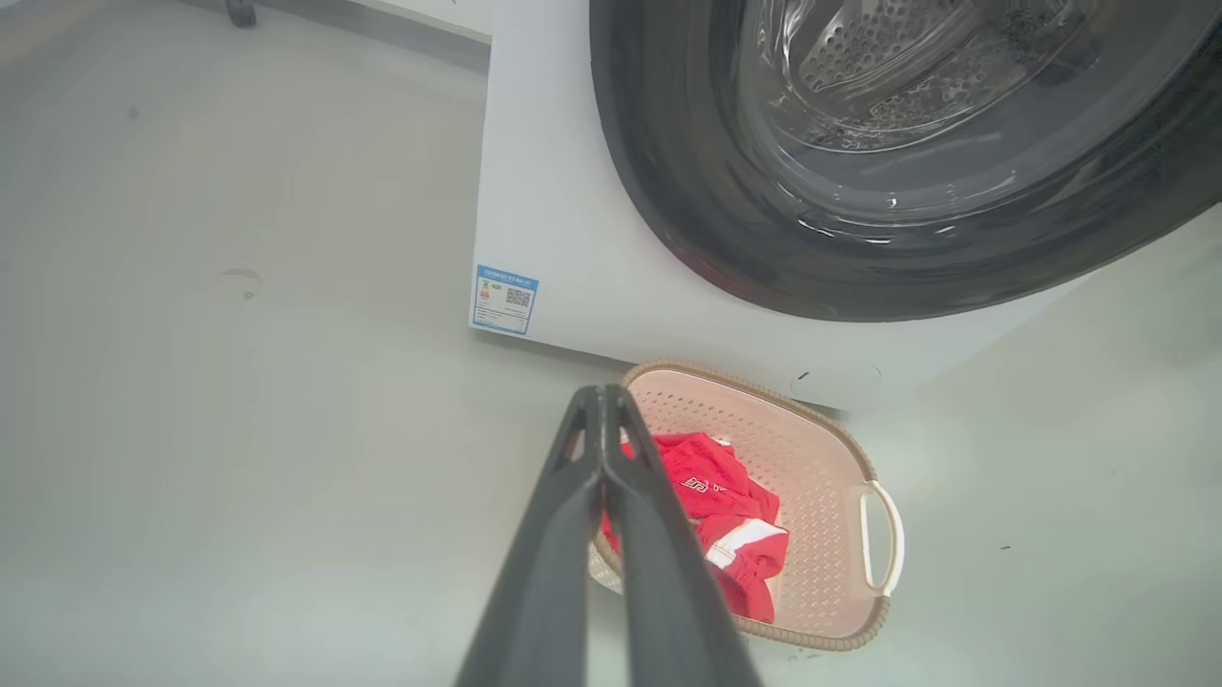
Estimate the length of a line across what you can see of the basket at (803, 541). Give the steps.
Actual span ≈ 27.2 cm
Edges: (728, 377), (853, 648)
Span in the image = √((853 − 728)² + (648 − 377)²) = 298 px
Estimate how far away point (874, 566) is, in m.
0.610
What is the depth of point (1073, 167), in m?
0.339
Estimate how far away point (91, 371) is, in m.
0.473
